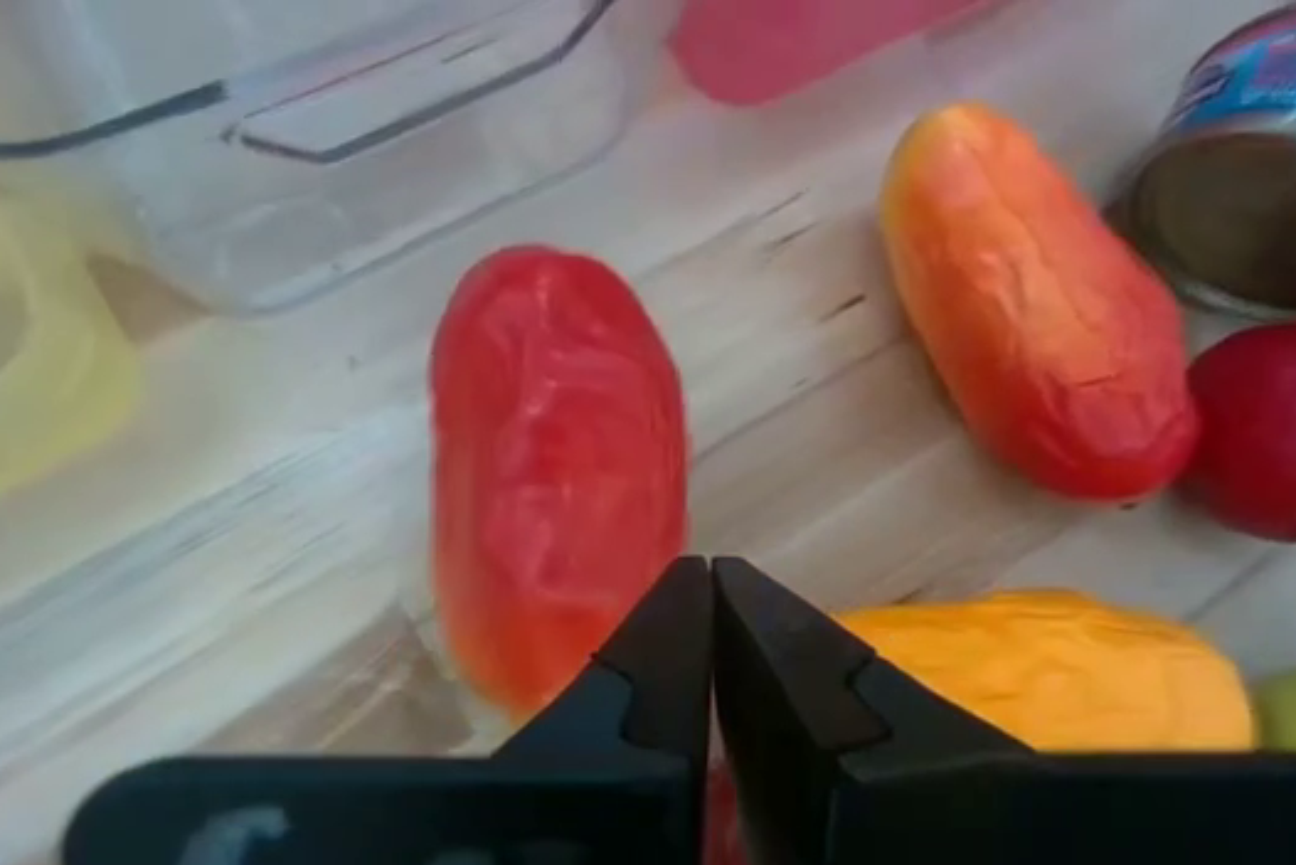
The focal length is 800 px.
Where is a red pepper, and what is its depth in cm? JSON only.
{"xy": [558, 420], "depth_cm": 16.3}
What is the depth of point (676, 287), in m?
0.236
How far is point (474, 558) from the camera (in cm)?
16.4
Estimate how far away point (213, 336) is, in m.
0.210
